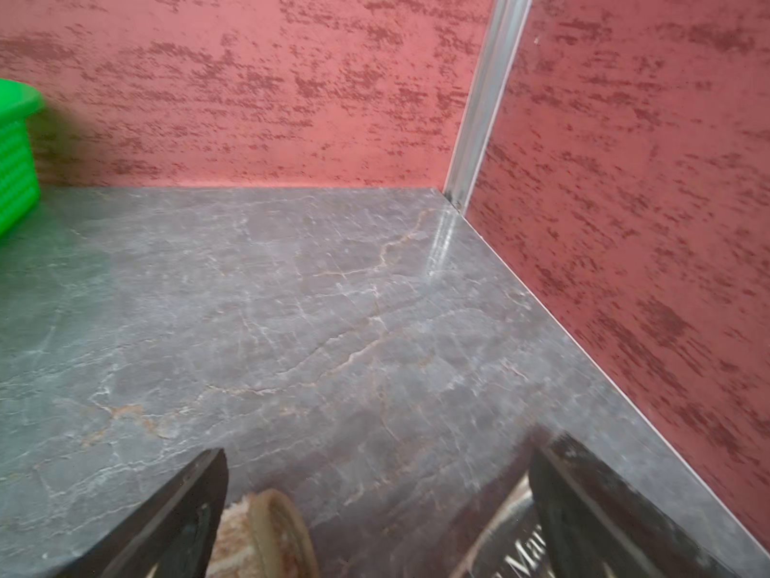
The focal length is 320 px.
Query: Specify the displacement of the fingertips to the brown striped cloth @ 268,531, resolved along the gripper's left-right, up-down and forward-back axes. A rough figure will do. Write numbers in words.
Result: Forty-three millimetres left, fifty-two millimetres down, twelve millimetres forward.
